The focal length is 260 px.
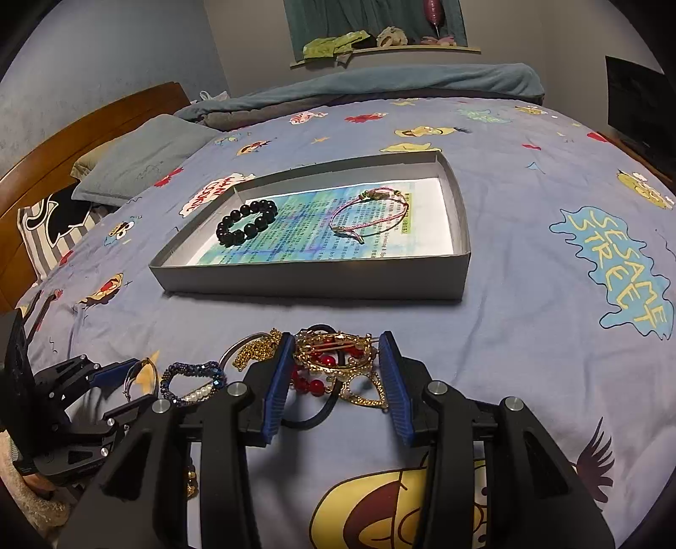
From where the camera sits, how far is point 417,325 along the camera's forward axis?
0.144 metres

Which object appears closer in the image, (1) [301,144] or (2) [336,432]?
(2) [336,432]

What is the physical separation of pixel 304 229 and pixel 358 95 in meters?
1.000

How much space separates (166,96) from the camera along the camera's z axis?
114.6 cm

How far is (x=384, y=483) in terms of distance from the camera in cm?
8.8

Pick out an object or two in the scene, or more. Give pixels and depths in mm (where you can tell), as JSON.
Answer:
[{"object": "black ring", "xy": [313, 422]}, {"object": "grey box", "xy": [313, 283], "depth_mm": 168}, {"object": "wooden headboard", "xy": [85, 122]}, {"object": "pink cord bracelet", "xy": [367, 211]}, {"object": "grey pillow", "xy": [139, 161], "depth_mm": 726}, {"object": "ornate gold bangle", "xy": [333, 358]}]

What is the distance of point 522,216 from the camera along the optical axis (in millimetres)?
192

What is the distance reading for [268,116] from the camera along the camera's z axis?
1.004 meters

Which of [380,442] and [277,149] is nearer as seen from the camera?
[380,442]

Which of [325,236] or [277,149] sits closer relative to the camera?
[325,236]

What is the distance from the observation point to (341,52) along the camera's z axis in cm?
152.7

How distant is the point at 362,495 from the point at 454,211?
0.651 ft

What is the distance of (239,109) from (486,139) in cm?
115.7

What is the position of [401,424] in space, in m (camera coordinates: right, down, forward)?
(0.021, 0.048, 0.072)

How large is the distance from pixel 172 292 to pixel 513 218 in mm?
350

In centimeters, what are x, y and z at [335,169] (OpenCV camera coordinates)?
(0.1, -13.3, 30.3)

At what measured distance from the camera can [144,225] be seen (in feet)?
1.447

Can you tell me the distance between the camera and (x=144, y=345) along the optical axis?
7.55 inches
